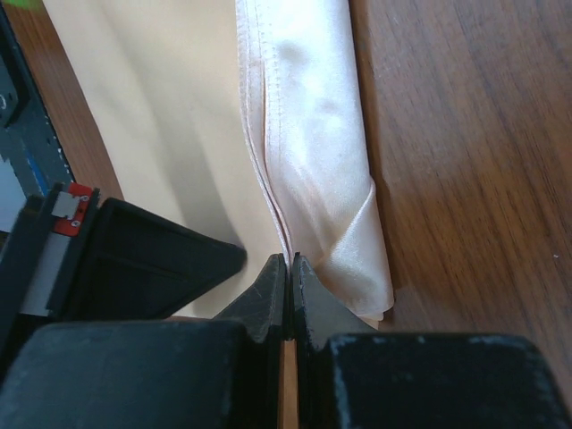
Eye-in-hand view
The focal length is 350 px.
What distance separates point x=72, y=46 from point x=344, y=141 (cm)?

Just about 23.0 cm.

What distance separates point x=314, y=170 from point x=183, y=358 (cm)?

Just about 11.9 cm.

What distance separates point x=444, y=33 from point x=318, y=51 (cm)?

Just about 4.6 cm.

In this image, which is closer: point x=183, y=358 or point x=318, y=51?

Point x=183, y=358, I think.

